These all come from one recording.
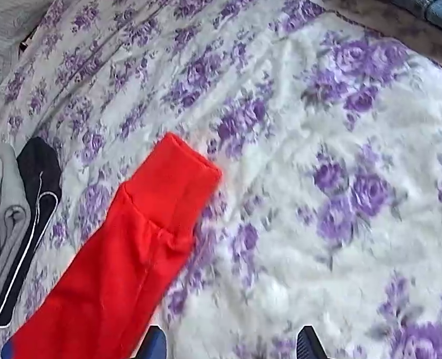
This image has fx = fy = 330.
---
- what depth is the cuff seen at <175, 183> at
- 23 cm
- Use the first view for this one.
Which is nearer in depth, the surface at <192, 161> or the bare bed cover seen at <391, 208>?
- the bare bed cover seen at <391, 208>
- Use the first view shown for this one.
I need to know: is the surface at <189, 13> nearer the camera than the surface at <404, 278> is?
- no
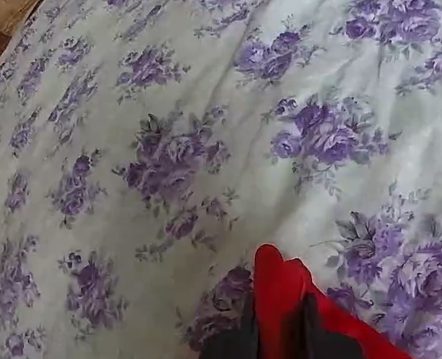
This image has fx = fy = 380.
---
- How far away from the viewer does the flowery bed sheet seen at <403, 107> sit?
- 17 cm
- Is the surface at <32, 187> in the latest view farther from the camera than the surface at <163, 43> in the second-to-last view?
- no
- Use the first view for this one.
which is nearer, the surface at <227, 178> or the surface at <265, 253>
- the surface at <265, 253>
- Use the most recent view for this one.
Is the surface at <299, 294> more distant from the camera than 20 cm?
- no
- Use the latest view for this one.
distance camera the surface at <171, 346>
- 18 cm
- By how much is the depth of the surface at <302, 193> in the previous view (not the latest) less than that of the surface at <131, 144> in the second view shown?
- 8 cm
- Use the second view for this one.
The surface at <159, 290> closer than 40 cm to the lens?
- yes
